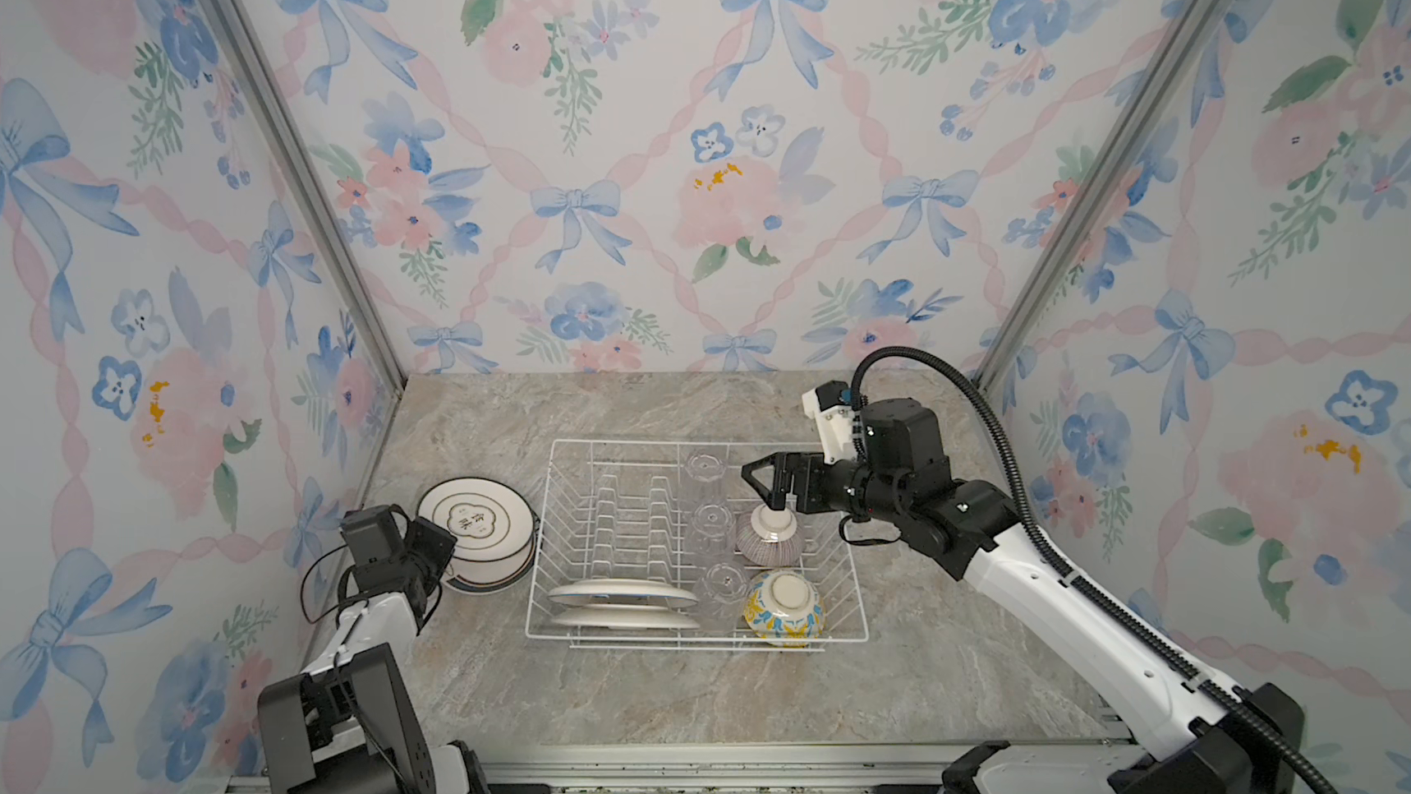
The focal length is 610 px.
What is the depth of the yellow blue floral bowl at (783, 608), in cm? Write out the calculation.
Endpoints: (783, 570), (783, 647)
Actual size ≈ 10.6 cm
Size in pixels = 647 − 570 = 77 px
Distance from the camera = focal length × actual size / size in pixels = 610 × 10.6 / 77 = 84.0 cm
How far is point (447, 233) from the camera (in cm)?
100.8
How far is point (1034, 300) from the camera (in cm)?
107.0
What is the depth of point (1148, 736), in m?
0.432
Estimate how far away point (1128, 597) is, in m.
0.888
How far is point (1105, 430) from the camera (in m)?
0.935
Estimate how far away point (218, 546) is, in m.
0.744
